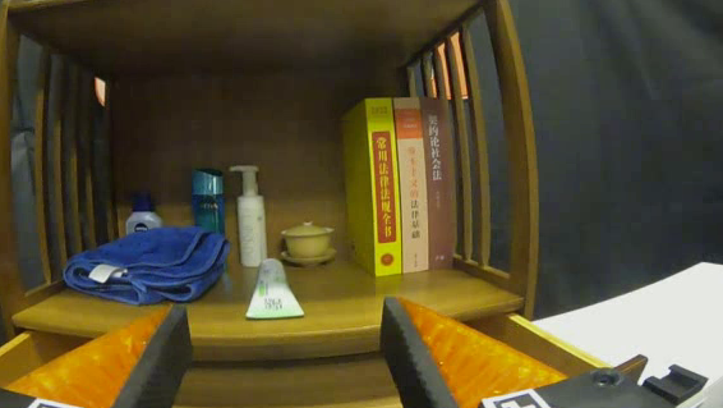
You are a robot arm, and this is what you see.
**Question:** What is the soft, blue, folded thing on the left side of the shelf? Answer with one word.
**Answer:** Towel

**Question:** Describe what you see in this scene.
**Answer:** A wooden shelf with slatted sides holds a folded blue cloth, several bottles, a pale green tube, a small yellowish lidded bowl on a saucer and three upright books. Two orange-padded gripper fingers reach in from the bottom. A dark backdrop and a white surface are visible on the right.

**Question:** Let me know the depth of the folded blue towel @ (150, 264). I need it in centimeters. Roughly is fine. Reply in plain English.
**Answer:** Around 47 centimetres.

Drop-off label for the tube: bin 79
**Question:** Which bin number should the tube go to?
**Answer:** Bin 79

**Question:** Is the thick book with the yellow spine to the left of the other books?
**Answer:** Yes, the yellow book is the leftmost of the books.

